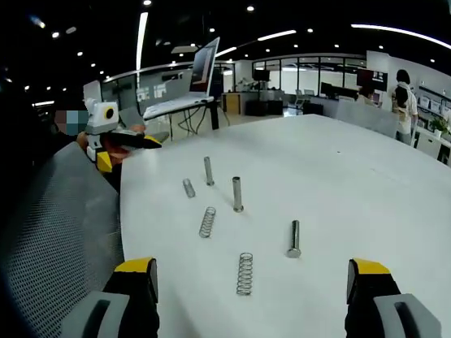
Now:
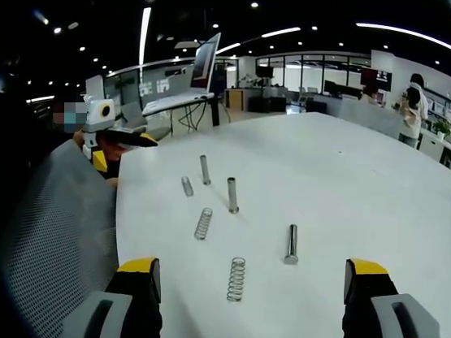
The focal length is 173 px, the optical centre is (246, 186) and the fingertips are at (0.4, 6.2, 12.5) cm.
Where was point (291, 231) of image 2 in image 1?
[293, 226]
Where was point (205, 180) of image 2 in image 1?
[208, 181]
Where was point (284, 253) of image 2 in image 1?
[286, 247]
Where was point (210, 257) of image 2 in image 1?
[213, 255]
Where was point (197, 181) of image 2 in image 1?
[200, 182]
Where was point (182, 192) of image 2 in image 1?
[184, 194]
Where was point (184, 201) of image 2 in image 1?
[186, 202]
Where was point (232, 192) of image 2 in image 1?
[236, 191]
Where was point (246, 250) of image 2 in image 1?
[252, 246]
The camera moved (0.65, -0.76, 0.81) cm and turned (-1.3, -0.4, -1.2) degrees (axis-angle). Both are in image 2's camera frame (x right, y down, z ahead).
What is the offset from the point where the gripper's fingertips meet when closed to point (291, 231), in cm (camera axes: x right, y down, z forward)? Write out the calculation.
Same point in image 1: (293, 226)
Lens distortion: small
Without the rotation = (293, 226) rotated by (1.3, 0.4, 1.2) degrees = (293, 223)
Disparity in y = 223 − 231 = -8 px, too small to triangulate
Depth by eye ≈ 22.7 cm
Right of the camera ≈ 6.1 cm
Down from the camera ≈ 6.1 cm
Offset = (right, down, depth) − fingertips = (6.1, 6.1, 22.7) − (0.4, 6.2, 12.5) = (5.7, -0.1, 10.2) cm
Between the fingers? no
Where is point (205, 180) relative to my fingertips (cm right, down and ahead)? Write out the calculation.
Same point in image 1: (208, 181)
Lens distortion: small
Without the rotation = (208, 181) rotated by (1.3, 0.4, 1.2) degrees = (209, 176)
Disparity in x = 209 − 205 = 4 px, too small to triangulate
Depth by eye ≈ 33.2 cm
Right of the camera ≈ -8.2 cm
Down from the camera ≈ -1.2 cm
Offset = (right, down, depth) − fingertips = (-8.2, -1.2, 33.2) − (0.4, 6.2, 12.5) = (-8.6, -7.4, 20.7) cm
Between the fingers? no
